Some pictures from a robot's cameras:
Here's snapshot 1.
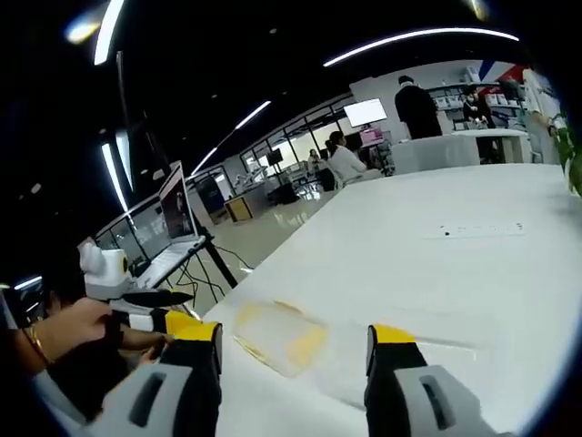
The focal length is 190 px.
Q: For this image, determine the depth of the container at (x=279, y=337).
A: Looks like 0.9 feet.
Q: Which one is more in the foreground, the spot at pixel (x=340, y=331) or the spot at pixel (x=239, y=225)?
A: The spot at pixel (x=340, y=331) is closer to the camera.
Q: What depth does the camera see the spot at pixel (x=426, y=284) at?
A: The depth is 0.8 feet.
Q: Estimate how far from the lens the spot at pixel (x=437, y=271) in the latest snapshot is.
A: The camera is 0.8 feet from the spot at pixel (x=437, y=271) in the latest snapshot.
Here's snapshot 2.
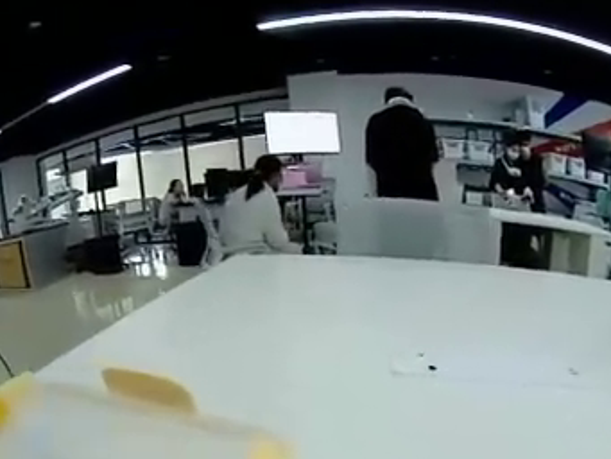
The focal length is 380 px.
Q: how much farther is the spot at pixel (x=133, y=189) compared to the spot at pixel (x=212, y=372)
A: 14.3 feet.
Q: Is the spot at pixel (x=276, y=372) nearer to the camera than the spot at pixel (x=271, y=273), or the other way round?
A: The nearer one is the spot at pixel (x=276, y=372).
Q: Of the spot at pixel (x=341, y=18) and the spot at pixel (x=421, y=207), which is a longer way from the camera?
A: The spot at pixel (x=341, y=18) is further.
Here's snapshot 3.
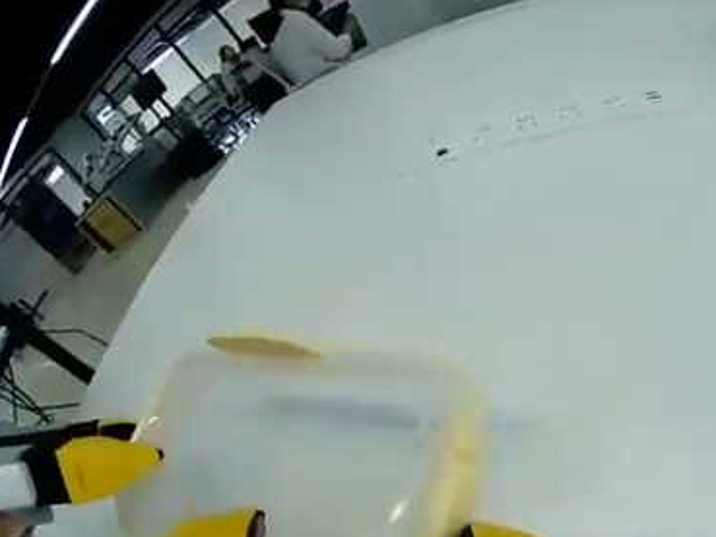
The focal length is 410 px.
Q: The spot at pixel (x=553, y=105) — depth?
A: About 1.0 feet from the camera.
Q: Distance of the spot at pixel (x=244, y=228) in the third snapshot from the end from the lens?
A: 13.4 feet or so.
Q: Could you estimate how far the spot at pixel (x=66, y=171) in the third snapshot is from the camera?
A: It's 13.9 feet away.
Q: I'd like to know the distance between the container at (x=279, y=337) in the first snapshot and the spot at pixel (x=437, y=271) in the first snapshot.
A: Straight line: 0.9 feet.
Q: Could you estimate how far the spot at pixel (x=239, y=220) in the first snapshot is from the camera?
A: I'd estimate 16.0 feet.
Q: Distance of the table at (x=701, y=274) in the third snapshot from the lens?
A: Close to 0.5 feet.
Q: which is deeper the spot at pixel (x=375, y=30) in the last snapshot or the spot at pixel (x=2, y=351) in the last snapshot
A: It's the spot at pixel (x=375, y=30) in the last snapshot.
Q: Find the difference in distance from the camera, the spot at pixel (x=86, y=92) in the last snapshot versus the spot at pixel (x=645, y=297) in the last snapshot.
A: 12.8 feet more distance.
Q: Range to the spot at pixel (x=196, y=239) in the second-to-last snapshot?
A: Approximately 12.5 feet.
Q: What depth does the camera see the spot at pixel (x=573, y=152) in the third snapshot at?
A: Looks like 0.8 feet.
